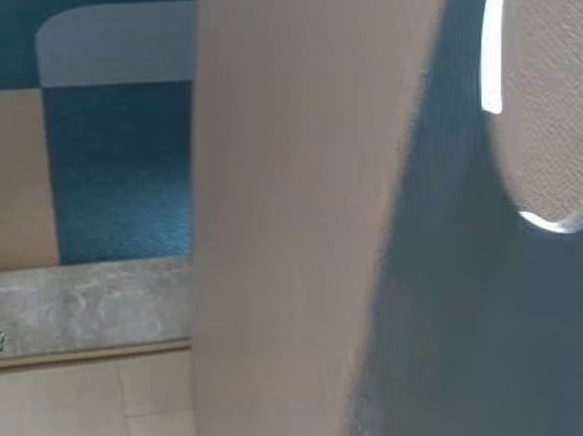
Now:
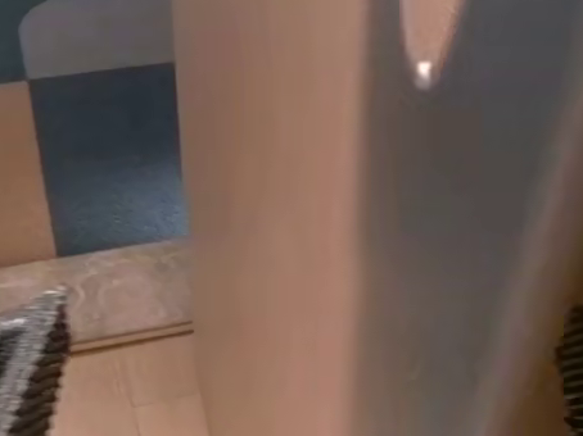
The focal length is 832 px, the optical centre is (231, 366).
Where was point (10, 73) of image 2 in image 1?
[25, 80]
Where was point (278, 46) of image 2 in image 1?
[317, 91]
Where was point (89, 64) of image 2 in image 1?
[103, 77]
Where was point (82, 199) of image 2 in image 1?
[88, 209]
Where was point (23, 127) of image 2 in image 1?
[35, 134]
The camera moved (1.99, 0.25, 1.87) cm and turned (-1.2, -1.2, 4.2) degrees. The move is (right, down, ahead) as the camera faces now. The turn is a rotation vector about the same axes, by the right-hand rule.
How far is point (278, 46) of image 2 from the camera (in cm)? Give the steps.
Match in image 1: (317, 91)
Lens distortion: small
Corrected for the turn = (317, 91) rotated by (1.2, 1.2, -4.2) degrees = (314, 65)
Shift in x = 314 - 278 = 36 px
Pixels from centre = 314 - 231 = 83 px
Depth = (focal length * move right - pixels from centre * move ahead) / shift = (832 * 1.99 - 83 * 1.87) / 36 = (1655.68 - 155.21) / 36 = 1500.47 / 36 = 41.7 cm
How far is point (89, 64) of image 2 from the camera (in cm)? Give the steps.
Match in image 1: (103, 77)
Lens distortion: small
Corrected for the turn = (103, 77) rotated by (1.2, 1.2, -4.2) degrees = (98, 68)
Shift in x = 98 - 89 = 9 px, too small to triangulate
Estimated depth ~ 205.1 cm
